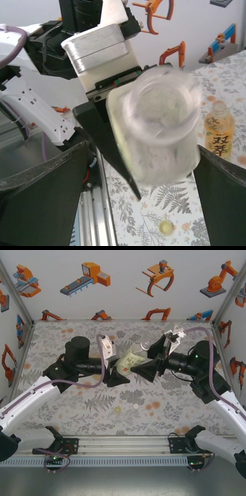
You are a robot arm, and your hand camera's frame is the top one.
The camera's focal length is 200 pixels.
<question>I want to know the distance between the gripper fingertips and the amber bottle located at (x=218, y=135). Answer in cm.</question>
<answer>My estimate: 31.2 cm.</answer>
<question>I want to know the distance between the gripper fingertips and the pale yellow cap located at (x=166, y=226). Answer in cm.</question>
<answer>My estimate: 39.9 cm.</answer>
